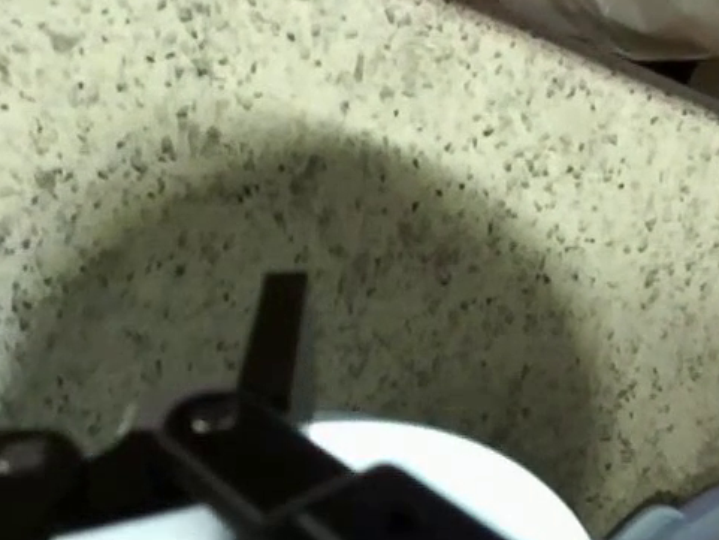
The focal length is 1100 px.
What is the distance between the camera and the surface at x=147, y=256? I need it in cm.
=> Roughly 32.3 centimeters.
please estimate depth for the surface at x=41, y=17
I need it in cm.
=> Roughly 29.5 centimeters.
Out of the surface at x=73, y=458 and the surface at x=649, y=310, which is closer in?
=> The surface at x=73, y=458.
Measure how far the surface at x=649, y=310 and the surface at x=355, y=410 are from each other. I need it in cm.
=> Roughly 10.9 centimeters.
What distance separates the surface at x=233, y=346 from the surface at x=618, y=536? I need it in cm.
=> Roughly 16.2 centimeters.
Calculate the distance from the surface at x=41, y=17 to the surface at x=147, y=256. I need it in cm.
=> Roughly 7.4 centimeters.
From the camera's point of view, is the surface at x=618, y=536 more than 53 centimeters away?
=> No.
